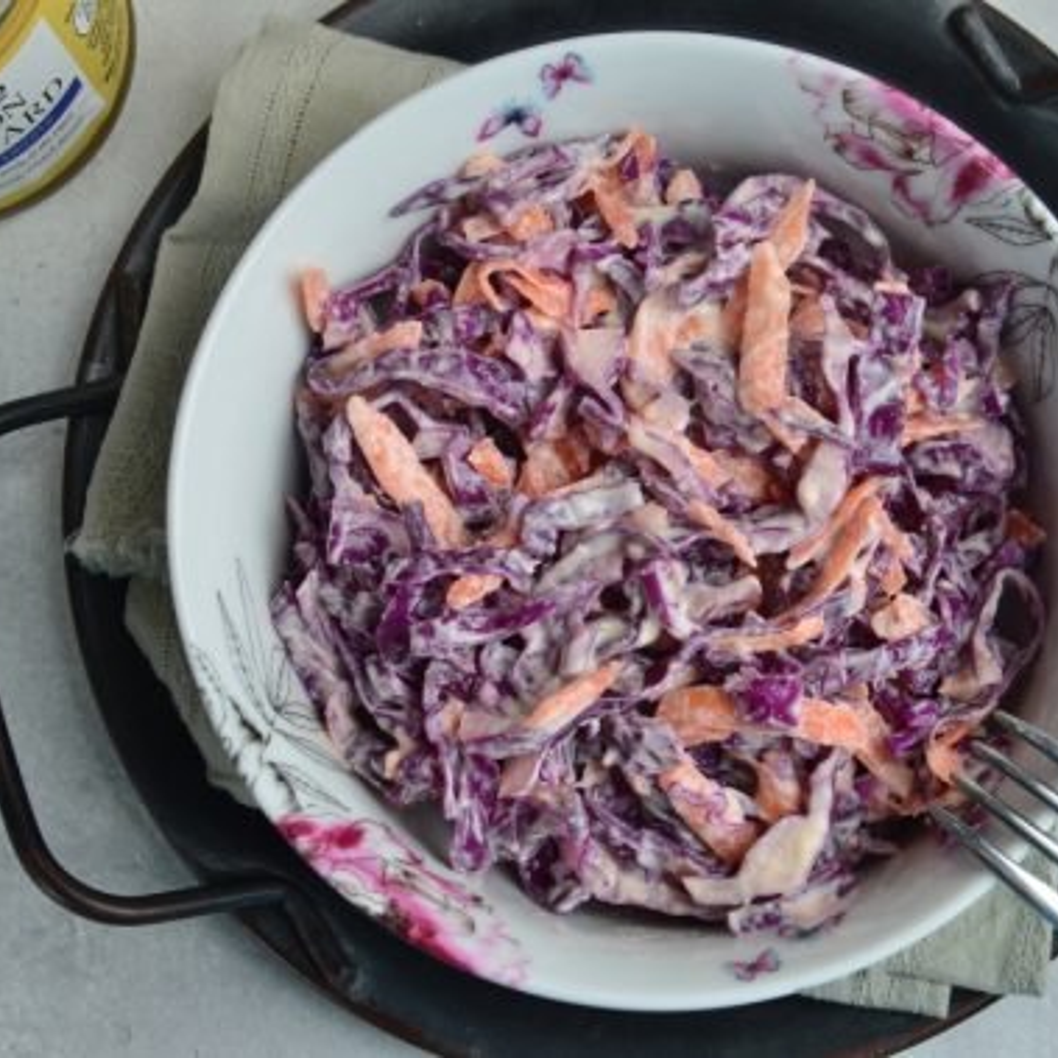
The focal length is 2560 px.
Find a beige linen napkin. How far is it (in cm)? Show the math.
Location: (188, 274)
Opposite edges: (171, 233), (1042, 928)
Apparent span = √((1042 − 171)² + (928 − 233)²) = 1114 px
Physical span ≈ 22.0 cm
Distance from the camera = focal length × physical span ÷ apparent span = 2560 × 22.0 ÷ 1114 = 50.6 cm
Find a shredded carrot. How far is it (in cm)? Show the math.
Location: (766, 333)
Opposite edges: (763, 414), (769, 244)
Apparent span = √((769 − 763)² + (414 − 244)²) = 170 px
Physical span ≈ 3.1 cm
Distance from the camera = focal length × physical span ÷ apparent span = 2560 × 3.1 ÷ 170 = 46.7 cm
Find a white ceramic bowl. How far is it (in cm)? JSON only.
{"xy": [704, 135], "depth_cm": 49.2}
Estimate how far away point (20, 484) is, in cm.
54.5
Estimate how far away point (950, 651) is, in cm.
48.5
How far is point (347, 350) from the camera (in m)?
0.481
